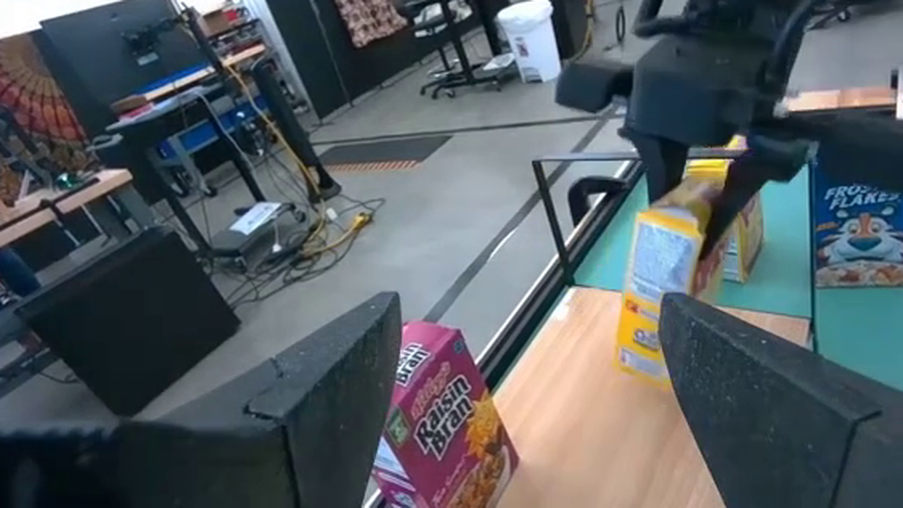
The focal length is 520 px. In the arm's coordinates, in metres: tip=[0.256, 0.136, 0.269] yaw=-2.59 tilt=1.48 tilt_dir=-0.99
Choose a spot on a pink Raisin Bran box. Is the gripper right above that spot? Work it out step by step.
Pink Raisin Bran box: pixel (445, 460)
Spot straight below the gripper: below the picture
Error right in the picture ≈ -0.085 m
Error up in the picture ≈ 0.111 m
Picture right, in the arm's axes = (cos(yaw), sin(yaw)) = (cos(-2.59), sin(-2.59)) = (-0.852, -0.524)
Picture up, in the arm's axes = (-sin(yaw), cos(yaw)) = (0.524, -0.852)
Move = error right × picture right + error up × picture up = -0.085 × (-0.852, -0.524) + 0.111 × (0.524, -0.852) = (0.131, -0.050) m
Target = tip + move = (0.256, 0.136) + (0.131, -0.050) = (0.387, 0.086) m
Length of the move = √(0.131² + (-0.050)²) = 0.140 m
Lined up (within 0.02 m)? 0.140 ≥ 0.02, so no
